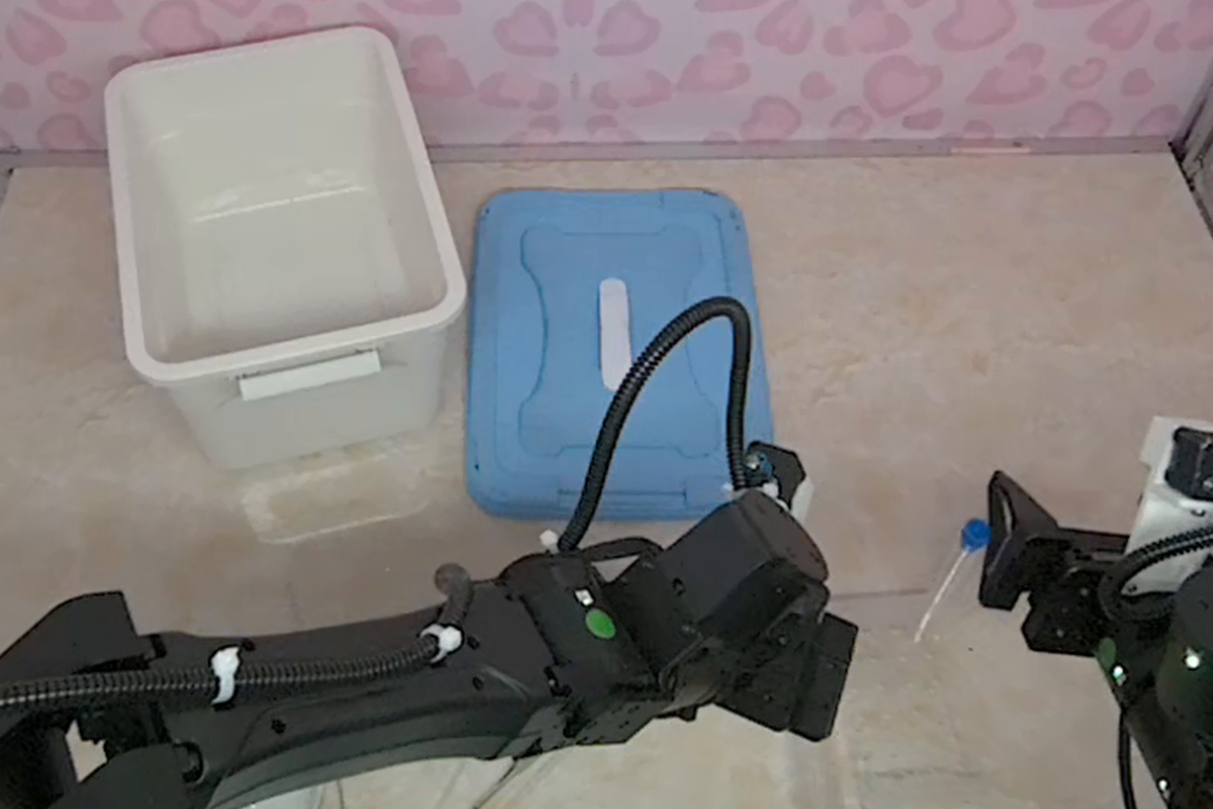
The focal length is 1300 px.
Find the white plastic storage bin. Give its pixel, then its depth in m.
(285, 257), 1.154 m
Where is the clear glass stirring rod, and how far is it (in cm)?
(447, 787), 86.3 cm
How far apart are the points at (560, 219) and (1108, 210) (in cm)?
51.0
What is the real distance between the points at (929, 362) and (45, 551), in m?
0.72
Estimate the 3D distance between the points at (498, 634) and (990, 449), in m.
0.61
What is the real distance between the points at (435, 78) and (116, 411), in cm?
41.1
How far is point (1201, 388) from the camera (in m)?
1.07
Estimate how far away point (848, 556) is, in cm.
97.5
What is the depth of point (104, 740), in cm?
49.1
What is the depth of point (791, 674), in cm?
70.7
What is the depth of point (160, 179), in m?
1.13
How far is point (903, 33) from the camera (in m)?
1.17
